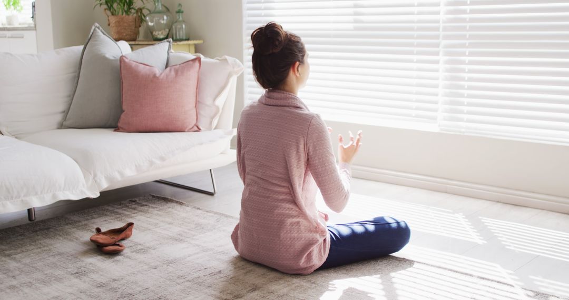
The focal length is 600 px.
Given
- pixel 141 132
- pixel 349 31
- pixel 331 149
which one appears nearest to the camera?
pixel 331 149

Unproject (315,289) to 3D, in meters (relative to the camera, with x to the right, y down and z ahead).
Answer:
(0.11, 0.50, 2.13)

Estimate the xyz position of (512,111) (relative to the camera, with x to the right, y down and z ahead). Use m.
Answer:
(1.25, -0.21, 3.27)

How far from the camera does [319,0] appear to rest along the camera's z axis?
4094 mm

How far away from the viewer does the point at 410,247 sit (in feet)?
8.59

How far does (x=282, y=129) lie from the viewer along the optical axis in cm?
209

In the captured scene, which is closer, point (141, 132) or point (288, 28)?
point (141, 132)

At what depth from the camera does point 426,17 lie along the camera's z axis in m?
3.54

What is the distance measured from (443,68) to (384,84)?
41 centimetres

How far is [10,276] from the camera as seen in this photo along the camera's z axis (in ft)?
7.59

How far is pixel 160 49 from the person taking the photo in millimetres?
3525

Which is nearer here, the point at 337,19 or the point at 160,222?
the point at 160,222

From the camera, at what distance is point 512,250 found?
2.59m

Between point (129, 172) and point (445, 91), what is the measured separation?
6.08 ft

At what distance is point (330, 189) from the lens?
2.09 meters

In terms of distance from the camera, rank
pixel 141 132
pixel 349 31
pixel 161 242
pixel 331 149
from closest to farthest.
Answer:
pixel 331 149, pixel 161 242, pixel 141 132, pixel 349 31

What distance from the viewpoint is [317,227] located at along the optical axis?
2176 millimetres

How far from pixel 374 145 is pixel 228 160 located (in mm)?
994

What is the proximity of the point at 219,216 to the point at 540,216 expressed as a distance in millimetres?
1660

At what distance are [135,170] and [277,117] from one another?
1.15 meters

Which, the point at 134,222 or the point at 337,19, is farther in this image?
the point at 337,19

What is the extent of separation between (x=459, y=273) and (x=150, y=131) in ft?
5.84

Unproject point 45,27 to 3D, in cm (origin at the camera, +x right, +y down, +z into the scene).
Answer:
(-214, -109, 534)
